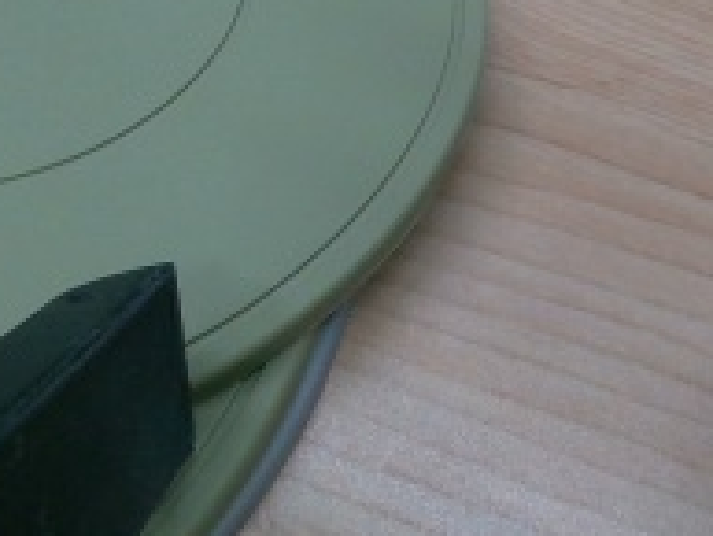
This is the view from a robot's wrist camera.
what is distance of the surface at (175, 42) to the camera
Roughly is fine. About 5 in
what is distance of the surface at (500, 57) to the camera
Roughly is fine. About 6 in
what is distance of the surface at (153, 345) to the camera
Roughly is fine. About 3 in
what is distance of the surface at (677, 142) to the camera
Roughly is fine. About 5 in
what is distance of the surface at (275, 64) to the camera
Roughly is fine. About 5 in
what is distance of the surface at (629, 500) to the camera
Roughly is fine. About 4 in
